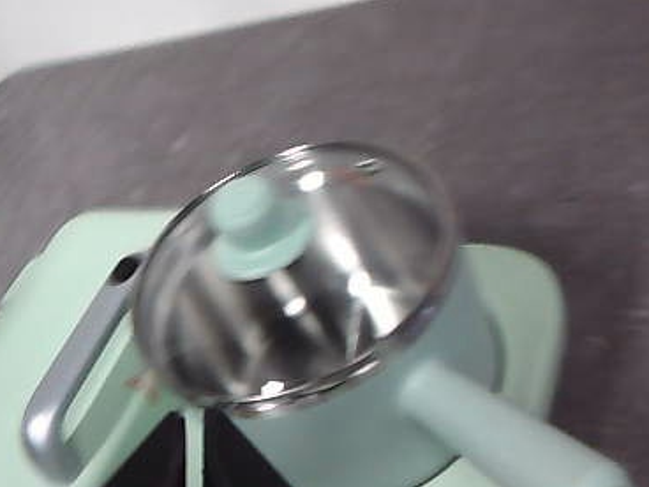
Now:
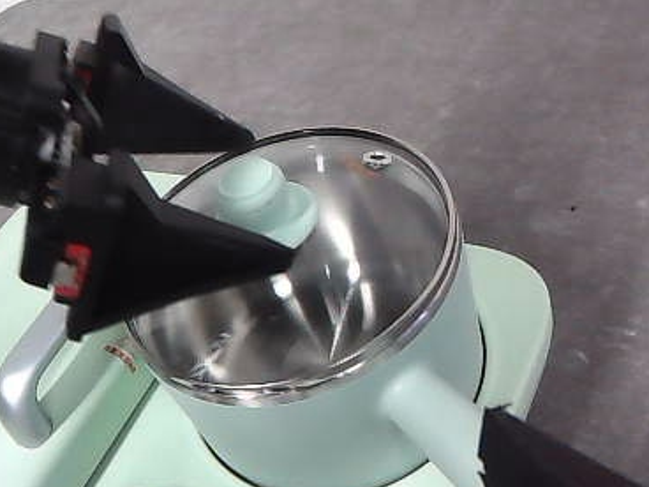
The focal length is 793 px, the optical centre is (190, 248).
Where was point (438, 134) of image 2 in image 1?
[428, 146]
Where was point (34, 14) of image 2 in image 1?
[27, 82]
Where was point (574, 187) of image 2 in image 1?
[567, 181]
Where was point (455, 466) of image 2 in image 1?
[484, 456]
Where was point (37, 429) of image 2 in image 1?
[67, 466]
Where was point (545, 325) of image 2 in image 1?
[557, 313]
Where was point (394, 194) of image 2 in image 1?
[388, 201]
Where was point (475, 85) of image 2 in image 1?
[459, 95]
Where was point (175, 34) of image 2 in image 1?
[164, 82]
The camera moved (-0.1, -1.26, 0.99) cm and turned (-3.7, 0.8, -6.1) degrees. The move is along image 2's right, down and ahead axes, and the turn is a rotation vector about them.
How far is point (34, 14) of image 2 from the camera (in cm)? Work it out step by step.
Same point in image 1: (27, 82)
Lens distortion: small
With the camera's turn undone = (27, 82) rotated by (3.7, -0.8, 6.1) degrees = (34, 10)
Shift in y = 10 − 14 = -4 px, too small to triangulate
Depth ≈ 105.3 cm
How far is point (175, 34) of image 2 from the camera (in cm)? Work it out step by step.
Same point in image 1: (164, 82)
Lens distortion: small
With the camera's turn undone = (164, 82) rotated by (3.7, -0.8, 6.1) degrees = (173, 25)
Shift in y = 25 − 34 = -9 px, too small to triangulate
Depth ≈ 85.9 cm
